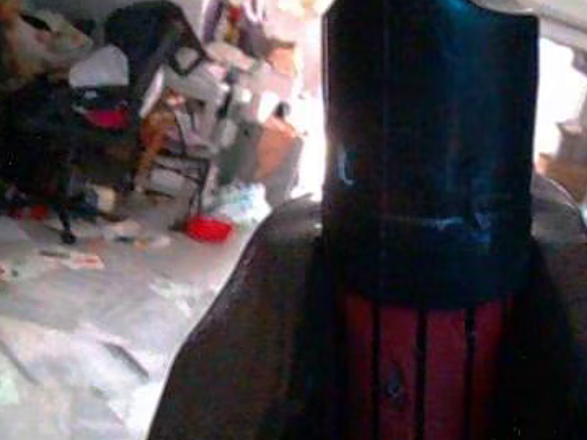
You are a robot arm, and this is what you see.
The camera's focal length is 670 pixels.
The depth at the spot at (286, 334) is 0.063 metres.
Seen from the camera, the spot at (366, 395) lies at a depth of 0.074 metres.
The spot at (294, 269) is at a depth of 0.070 metres.
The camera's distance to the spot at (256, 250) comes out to 0.078 metres.
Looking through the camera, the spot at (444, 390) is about 0.072 metres away.
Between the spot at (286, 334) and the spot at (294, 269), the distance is 0.009 metres.
